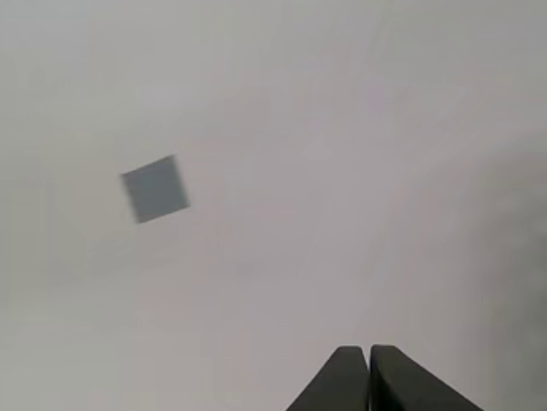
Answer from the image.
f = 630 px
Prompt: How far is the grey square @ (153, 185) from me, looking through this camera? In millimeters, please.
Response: 260 mm

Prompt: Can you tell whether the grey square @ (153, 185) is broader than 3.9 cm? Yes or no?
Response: no

